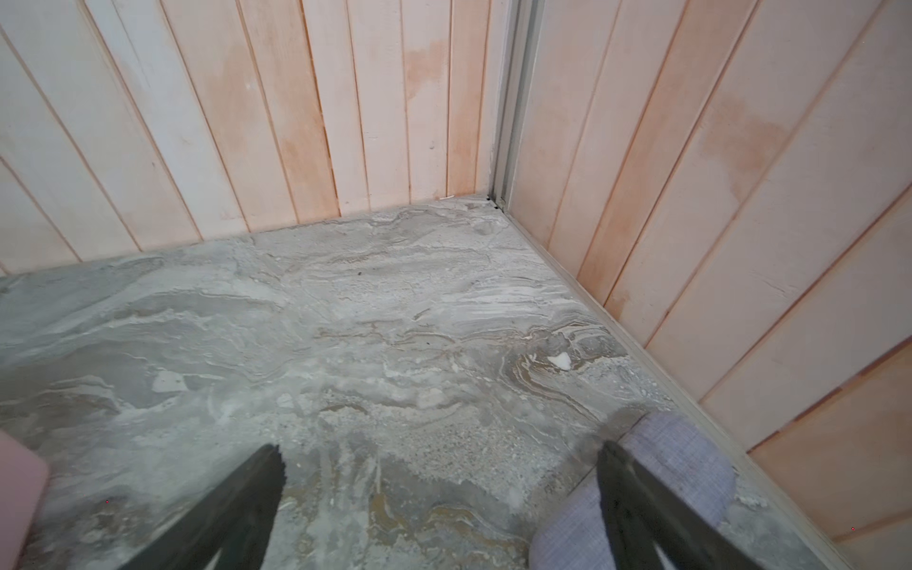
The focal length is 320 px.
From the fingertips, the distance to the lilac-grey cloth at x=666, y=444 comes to 0.210 m.
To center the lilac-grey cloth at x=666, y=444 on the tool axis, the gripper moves 0.161 m to the right and 0.104 m down.
